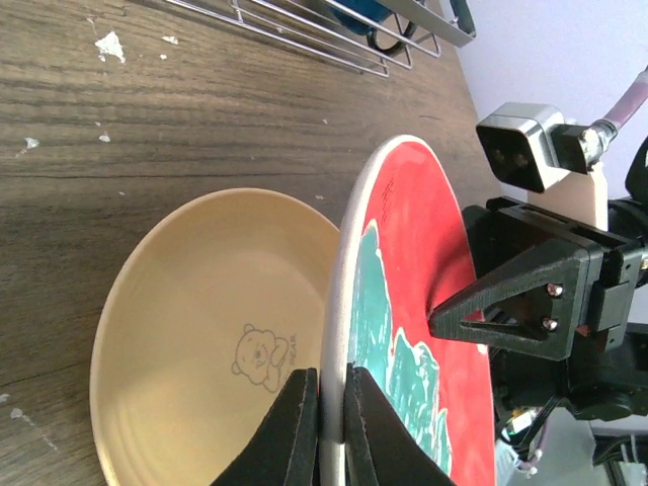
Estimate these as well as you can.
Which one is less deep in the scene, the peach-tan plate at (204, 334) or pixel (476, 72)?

the peach-tan plate at (204, 334)

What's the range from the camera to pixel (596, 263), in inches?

7.5in

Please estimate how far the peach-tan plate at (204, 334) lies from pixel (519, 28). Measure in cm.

73.4cm

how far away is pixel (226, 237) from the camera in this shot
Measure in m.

0.245m

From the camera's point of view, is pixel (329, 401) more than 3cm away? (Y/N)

Y

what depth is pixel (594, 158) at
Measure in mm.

192mm

